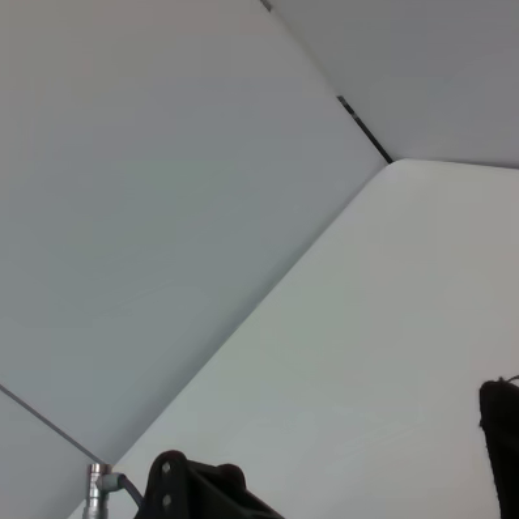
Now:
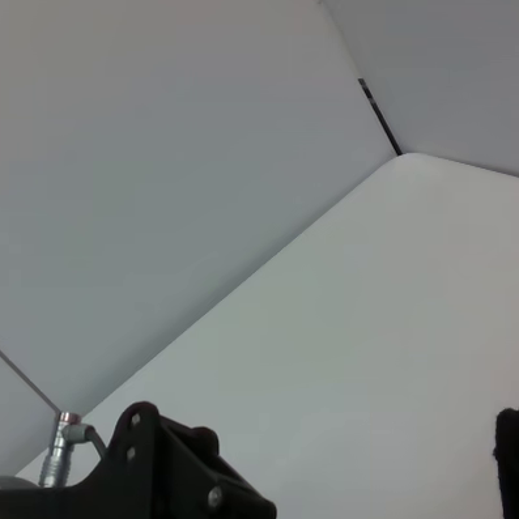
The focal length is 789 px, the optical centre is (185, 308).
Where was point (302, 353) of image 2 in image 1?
[318, 370]
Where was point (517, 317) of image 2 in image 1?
out of view
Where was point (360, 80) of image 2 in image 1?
[338, 97]
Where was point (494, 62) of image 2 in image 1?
[463, 61]
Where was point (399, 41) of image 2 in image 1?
[370, 54]
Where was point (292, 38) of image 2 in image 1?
[268, 67]
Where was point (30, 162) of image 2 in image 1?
[32, 222]
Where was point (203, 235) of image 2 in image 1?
[209, 268]
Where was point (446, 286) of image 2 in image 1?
[449, 285]
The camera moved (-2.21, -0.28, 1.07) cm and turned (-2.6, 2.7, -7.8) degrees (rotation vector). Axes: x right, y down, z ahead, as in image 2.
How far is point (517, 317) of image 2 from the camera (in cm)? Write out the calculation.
In image 1: out of view, so can't triangulate
Estimated depth: about 51.6 cm
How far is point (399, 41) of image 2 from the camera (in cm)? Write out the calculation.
In image 1: (370, 54)
Lens distortion: small
With the camera's turn undone = (370, 54) rotated by (2.6, -2.7, 7.8) degrees = (369, 42)
Parallax in x = 369 - 399 = -30 px
Pixels from centre = 369 - 185 = 184 px
Depth = (focal length * move right - pixels from centre * move ahead) / parallax = (789 * (-2.21) - 184 * 1.07) / (-30) = (-1743.69 - 196.88) / (-30) = -1940.57 / (-30) = 64.7 cm
